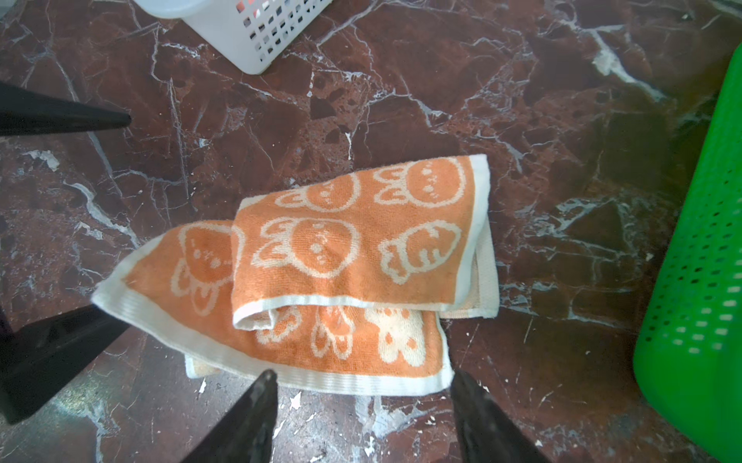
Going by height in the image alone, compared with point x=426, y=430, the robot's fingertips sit higher.
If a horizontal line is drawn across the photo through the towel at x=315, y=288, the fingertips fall below it.
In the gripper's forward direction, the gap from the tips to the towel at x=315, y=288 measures 2.8 inches.
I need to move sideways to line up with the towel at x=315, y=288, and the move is 1.1 inches to the left.
